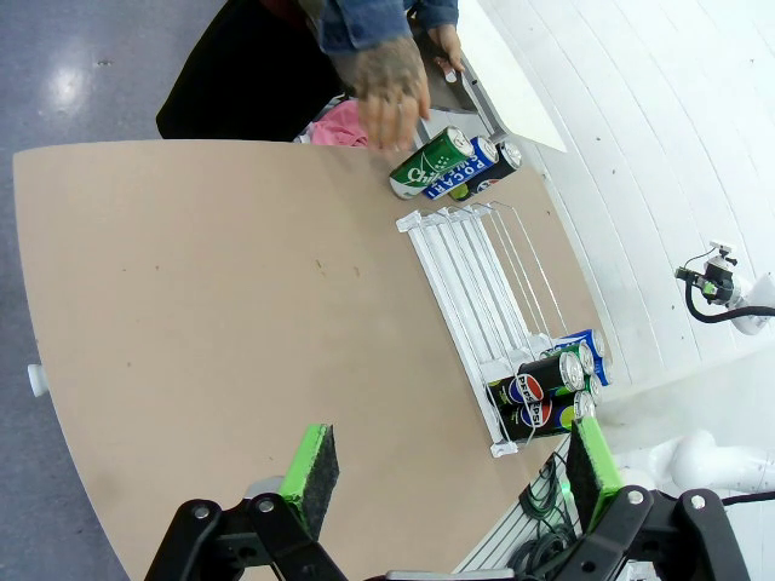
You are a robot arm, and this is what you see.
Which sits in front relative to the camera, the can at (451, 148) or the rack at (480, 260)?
The closer one is the can.
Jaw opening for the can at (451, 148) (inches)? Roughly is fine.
Maybe 2 in.
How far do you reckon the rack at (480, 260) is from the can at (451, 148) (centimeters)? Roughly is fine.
Straight line: 24 cm.
